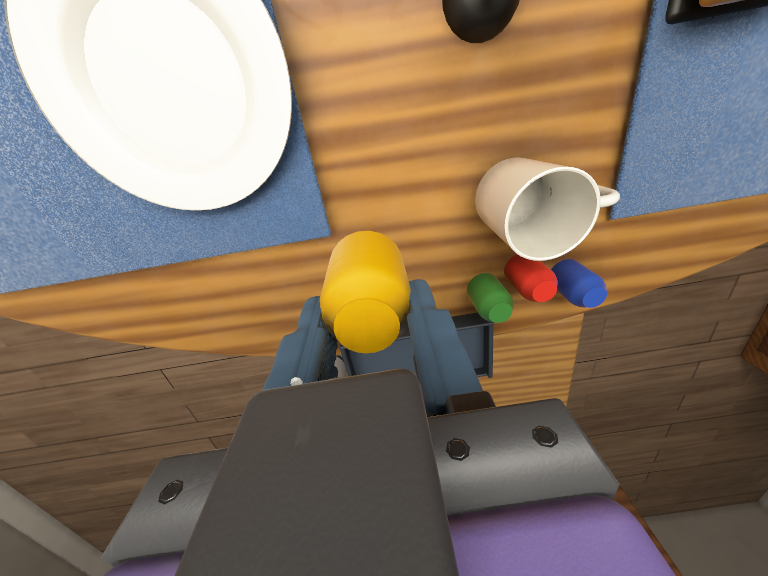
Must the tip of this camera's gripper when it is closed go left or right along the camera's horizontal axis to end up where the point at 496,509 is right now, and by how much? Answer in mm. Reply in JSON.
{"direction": "right", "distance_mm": 27}

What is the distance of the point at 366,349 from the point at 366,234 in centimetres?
6.5

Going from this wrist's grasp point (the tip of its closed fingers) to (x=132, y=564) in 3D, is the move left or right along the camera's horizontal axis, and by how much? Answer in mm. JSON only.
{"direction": "left", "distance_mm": 38}

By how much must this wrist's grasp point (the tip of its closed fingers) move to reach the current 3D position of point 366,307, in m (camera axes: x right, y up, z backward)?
(0.000, 0.004, 0.034)

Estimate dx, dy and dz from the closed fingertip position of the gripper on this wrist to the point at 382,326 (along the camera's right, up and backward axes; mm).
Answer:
(6, -4, 29)

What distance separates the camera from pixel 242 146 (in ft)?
0.965

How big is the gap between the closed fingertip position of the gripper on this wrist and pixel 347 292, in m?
0.034

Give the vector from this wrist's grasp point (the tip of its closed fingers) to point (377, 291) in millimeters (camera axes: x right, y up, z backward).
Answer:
(4, 10, 32)

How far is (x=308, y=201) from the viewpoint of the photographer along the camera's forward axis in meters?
0.335

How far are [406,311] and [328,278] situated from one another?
38mm

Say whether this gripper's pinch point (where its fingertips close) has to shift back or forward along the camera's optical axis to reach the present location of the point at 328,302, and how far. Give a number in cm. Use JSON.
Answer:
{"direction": "back", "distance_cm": 2.7}

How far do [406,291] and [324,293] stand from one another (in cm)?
3.6

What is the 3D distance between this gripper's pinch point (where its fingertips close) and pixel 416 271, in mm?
246

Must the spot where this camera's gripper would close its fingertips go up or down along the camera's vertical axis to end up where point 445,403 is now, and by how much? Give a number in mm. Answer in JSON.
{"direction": "down", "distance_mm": 20}

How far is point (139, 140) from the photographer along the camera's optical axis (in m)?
0.294

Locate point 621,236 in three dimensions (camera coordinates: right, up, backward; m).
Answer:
(0.301, 0.065, -0.388)

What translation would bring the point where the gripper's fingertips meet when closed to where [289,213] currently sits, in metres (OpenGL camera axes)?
(-0.098, 0.095, -0.182)

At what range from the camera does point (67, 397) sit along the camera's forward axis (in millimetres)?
1515

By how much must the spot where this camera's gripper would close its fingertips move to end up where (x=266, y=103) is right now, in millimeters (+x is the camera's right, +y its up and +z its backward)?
(-99, 178, -118)

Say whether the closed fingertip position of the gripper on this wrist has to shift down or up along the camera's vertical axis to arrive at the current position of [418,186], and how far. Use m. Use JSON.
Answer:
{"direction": "up", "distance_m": 0.126}
